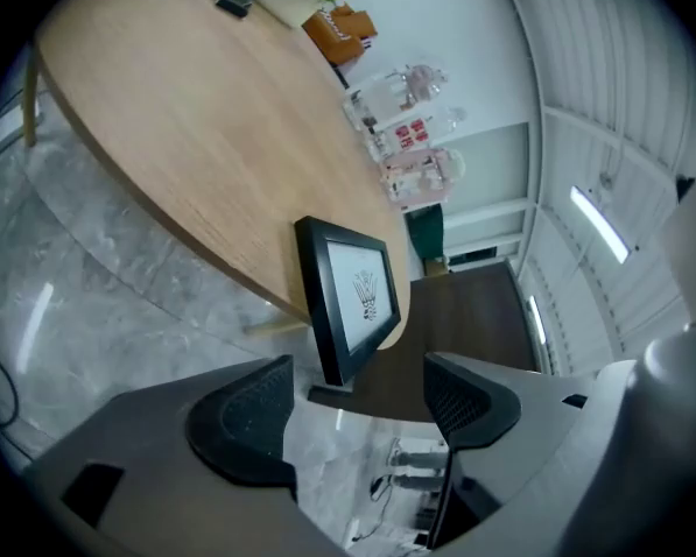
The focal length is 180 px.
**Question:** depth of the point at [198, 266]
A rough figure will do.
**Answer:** Measured from the camera, the point at [198, 266] is 44 cm away.

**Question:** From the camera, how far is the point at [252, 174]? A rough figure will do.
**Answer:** The z-distance from the camera to the point at [252, 174] is 9 cm.

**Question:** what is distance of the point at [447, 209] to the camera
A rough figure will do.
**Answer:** In this image, the depth of the point at [447, 209] is roughly 316 cm.

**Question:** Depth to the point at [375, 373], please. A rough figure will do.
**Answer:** Seen from the camera, the point at [375, 373] lies at a depth of 54 cm.

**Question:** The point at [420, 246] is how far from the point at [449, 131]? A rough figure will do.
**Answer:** The distance from the point at [449, 131] to the point at [420, 246] is 320 cm.

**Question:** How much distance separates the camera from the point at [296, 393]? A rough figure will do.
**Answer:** From the lens, the point at [296, 393] is about 59 cm away.

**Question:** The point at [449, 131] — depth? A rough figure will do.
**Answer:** Judging by eye, the point at [449, 131] is 26 cm from the camera.

